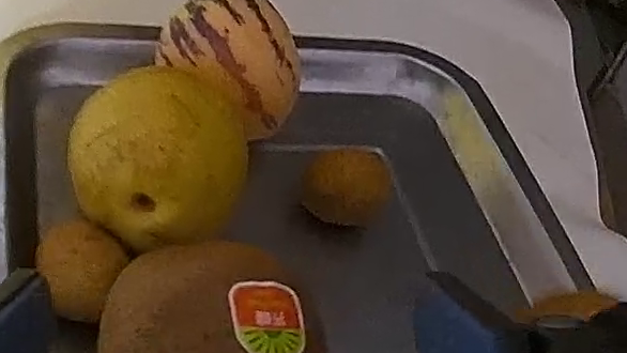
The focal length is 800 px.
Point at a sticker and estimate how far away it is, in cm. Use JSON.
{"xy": [268, 324], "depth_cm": 17.7}
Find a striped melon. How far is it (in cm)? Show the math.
Location: (230, 58)
Opposite edges: (181, 4), (296, 97)
Apparent span = sqrt((296 - 181)^2 + (97 - 4)^2) = 148 px
Actual span: about 5.1 cm
Distance = focal length * actual span / apparent span = 800 * 5.1 / 148 = 27.6 cm
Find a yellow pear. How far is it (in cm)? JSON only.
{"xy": [154, 152], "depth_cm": 21.5}
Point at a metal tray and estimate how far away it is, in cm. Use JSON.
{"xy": [479, 122], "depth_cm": 31.8}
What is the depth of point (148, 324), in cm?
18.0
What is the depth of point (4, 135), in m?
0.254
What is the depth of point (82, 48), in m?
0.302
